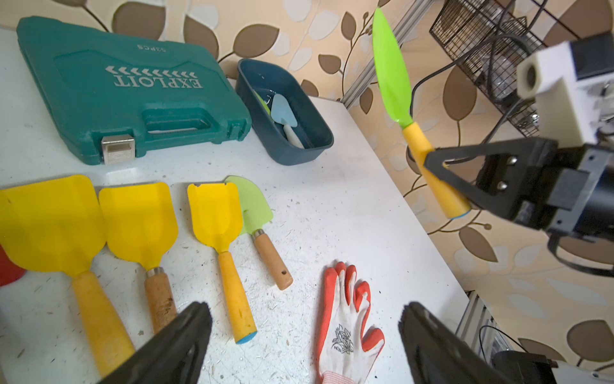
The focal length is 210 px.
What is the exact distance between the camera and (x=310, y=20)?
1.741 feet

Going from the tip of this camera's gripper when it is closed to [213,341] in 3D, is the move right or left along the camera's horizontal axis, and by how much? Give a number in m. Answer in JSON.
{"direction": "left", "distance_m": 0.106}

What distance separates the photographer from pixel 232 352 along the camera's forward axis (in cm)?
24.9

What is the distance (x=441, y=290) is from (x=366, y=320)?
12.17 inches

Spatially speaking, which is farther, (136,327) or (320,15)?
(320,15)

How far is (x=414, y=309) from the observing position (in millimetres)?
85

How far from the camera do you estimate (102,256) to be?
230 mm

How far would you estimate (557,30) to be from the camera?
0.453 metres

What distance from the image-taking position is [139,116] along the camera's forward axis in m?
0.276

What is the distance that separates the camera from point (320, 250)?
394mm

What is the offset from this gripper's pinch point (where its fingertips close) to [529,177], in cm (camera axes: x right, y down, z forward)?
(18.7, -6.2, 8.3)

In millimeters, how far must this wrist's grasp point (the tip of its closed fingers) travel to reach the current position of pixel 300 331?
247

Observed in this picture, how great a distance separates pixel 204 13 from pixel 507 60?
60.6 centimetres

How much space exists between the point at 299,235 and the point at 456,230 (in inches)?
21.23

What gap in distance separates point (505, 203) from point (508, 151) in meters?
0.042

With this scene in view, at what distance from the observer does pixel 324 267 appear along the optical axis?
0.381 m

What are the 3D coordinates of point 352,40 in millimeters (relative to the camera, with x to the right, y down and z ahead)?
(139, -422, 640)

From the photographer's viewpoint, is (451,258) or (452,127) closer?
(452,127)

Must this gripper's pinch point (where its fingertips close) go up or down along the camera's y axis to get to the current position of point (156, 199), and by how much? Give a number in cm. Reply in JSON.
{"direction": "up", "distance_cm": 4.1}

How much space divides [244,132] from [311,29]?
1.154 ft

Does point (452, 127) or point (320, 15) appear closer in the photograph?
point (320, 15)

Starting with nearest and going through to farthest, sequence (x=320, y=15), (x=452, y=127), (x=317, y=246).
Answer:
1. (x=317, y=246)
2. (x=320, y=15)
3. (x=452, y=127)

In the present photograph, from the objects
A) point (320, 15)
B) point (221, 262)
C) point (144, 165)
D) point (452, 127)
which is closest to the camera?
point (221, 262)

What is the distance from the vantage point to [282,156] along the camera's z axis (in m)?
0.428

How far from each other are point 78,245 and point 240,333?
187mm

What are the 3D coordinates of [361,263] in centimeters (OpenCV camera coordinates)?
(11.3, 13.7, 43.6)

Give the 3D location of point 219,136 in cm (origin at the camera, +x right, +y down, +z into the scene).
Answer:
(-14.6, -8.7, 36.4)
